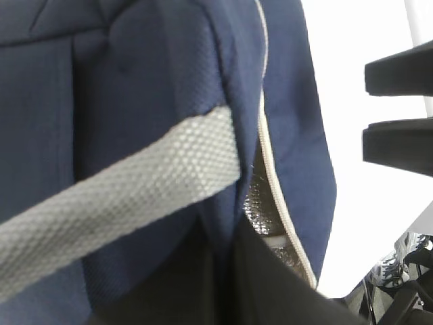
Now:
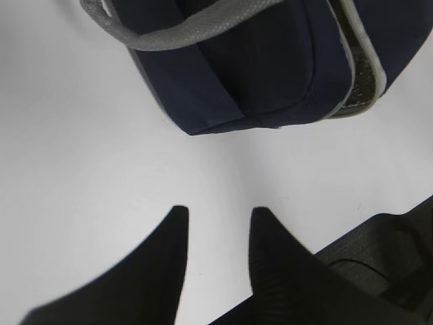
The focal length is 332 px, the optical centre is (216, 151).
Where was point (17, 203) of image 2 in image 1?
out of view
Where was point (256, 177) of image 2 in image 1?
hidden
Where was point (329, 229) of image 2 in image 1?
out of view
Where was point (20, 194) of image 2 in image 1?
out of view
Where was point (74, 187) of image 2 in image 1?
out of view
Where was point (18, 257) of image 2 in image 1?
out of view
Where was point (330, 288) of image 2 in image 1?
on the gripper
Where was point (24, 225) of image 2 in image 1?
out of view
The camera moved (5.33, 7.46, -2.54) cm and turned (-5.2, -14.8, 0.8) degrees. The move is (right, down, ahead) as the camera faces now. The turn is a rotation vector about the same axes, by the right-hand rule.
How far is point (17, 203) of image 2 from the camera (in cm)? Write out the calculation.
Same point in image 1: out of view, so can't triangulate
Estimated depth ≈ 27.3 cm
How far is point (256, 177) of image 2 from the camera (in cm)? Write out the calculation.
Same point in image 1: hidden, so can't triangulate
Estimated depth ≈ 35.0 cm
